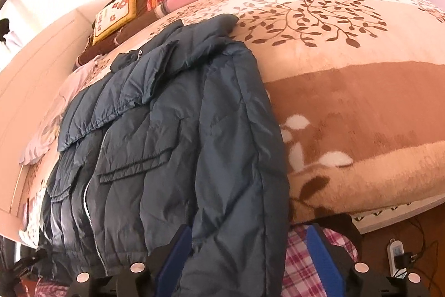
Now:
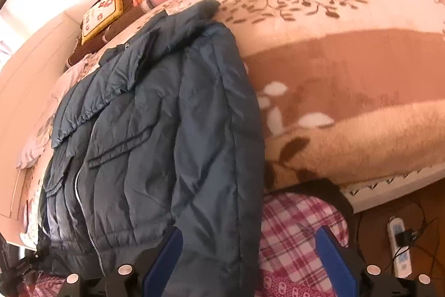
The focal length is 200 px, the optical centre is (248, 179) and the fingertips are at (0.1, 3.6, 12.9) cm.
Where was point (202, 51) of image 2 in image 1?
[223, 73]
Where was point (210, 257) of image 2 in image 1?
[235, 291]
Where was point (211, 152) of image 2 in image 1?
[237, 189]
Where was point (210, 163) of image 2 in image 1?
[235, 200]
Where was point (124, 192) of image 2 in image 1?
[139, 215]
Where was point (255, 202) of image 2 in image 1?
[281, 243]
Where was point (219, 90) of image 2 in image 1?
[243, 121]
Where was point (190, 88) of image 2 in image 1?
[212, 114]
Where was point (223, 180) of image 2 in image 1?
[250, 220]
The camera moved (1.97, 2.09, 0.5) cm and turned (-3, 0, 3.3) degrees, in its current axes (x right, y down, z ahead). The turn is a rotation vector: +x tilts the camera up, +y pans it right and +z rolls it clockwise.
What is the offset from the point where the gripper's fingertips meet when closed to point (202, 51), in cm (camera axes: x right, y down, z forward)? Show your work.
Same point in image 1: (223, 73)
Lens distortion: too large to triangulate
Depth by eye ≈ 22.3 cm
Right of the camera ≈ -6.1 cm
Down from the camera ≈ -17.1 cm
Offset = (right, down, depth) − fingertips = (-6.1, -17.1, 22.3) − (0.1, 3.6, 12.9) = (-6.2, -20.7, 9.4) cm
Between the fingers? no
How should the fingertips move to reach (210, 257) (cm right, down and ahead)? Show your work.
Same point in image 1: (235, 291)
Lens distortion: significant, but it mostly cancels in the depth
Corrected for the turn = (235, 291) rotated by (3, 0, -3.3) degrees = (241, 278)
Parallax in x = 241 − 210 = 31 px
Pixels from centre = 241 − 248 = -7 px
Depth = (focal length × move right − pixels from centre × move ahead) / parallax = (200 × 1.97 − (-7) × 0.5) / 31 = (394 − (-3.5)) / 31 = 397.5 / 31 = 12.8 cm
Right of the camera ≈ -2.6 cm
Down from the camera ≈ 5.4 cm
Offset = (right, down, depth) − fingertips = (-2.6, 5.4, 12.8) − (0.1, 3.6, 12.9) = (-2.7, 1.8, -0.1) cm
Between the fingers? maybe
